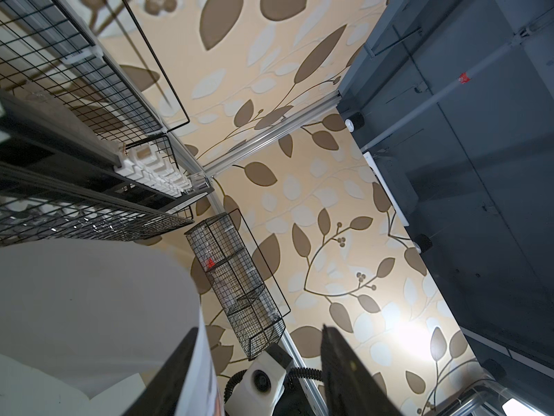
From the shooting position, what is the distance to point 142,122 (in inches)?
13.18

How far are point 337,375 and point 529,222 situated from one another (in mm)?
3564

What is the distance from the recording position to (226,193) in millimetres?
774

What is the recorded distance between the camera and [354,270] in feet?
2.631

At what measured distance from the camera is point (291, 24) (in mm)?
391

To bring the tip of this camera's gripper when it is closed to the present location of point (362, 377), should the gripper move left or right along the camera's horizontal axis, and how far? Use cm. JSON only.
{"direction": "right", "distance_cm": 3.0}

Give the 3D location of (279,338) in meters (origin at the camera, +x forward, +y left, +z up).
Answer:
(0.680, -0.004, -0.357)

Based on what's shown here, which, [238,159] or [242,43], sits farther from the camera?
[238,159]

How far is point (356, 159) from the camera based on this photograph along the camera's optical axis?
2.747ft

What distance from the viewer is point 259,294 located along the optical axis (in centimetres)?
69.5

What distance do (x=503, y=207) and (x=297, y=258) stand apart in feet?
10.117

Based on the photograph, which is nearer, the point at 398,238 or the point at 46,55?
the point at 46,55

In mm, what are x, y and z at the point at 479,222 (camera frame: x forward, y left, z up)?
(2987, -2481, -171)

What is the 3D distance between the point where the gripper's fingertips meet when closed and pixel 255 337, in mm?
640

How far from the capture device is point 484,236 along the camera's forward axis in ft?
9.887

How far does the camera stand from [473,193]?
288.7 centimetres

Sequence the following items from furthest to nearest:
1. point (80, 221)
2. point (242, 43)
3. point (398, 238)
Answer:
point (398, 238) → point (242, 43) → point (80, 221)

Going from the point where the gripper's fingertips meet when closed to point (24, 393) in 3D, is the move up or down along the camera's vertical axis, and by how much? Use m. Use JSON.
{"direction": "down", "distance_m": 0.249}

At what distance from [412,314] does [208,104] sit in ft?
2.866

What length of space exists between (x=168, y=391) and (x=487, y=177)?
11.613 feet

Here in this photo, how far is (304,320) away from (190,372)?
2.513 ft

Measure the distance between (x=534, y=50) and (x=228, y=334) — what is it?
1879 mm

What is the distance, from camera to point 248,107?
1.828 ft

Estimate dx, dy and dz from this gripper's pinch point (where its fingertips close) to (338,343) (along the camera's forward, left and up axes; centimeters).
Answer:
(-1.2, -2.6, 0.6)

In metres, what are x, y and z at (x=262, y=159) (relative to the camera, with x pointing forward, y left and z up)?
(0.798, 0.053, 0.154)

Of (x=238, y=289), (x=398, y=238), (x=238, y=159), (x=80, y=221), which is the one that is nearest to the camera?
(x=80, y=221)

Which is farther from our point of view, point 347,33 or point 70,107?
point 347,33
